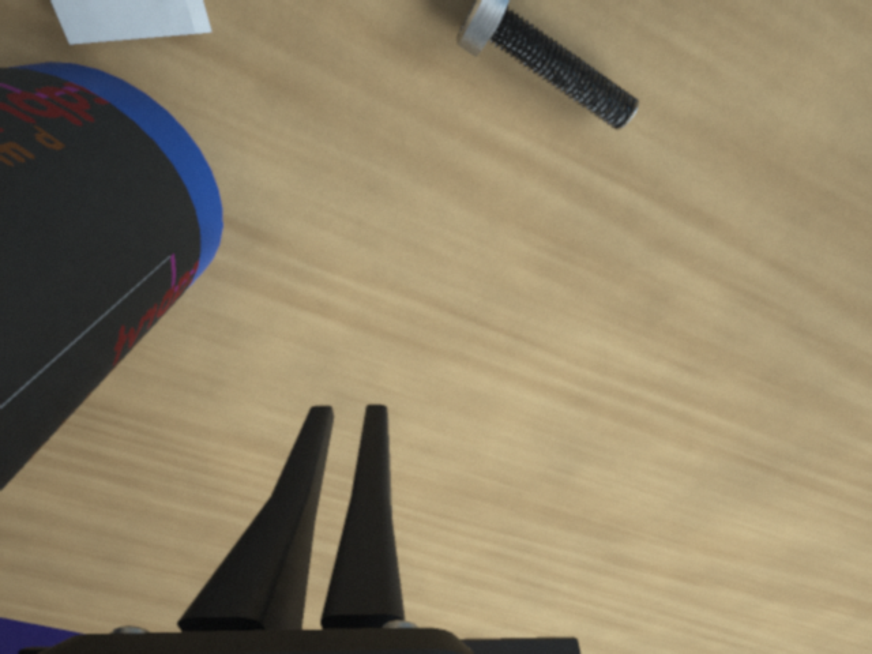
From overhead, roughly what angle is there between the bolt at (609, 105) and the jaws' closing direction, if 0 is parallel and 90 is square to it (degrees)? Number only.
31
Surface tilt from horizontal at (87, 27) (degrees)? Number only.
0
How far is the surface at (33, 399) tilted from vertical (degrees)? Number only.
0
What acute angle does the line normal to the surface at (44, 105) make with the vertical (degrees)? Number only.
90
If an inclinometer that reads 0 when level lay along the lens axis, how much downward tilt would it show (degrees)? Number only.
56
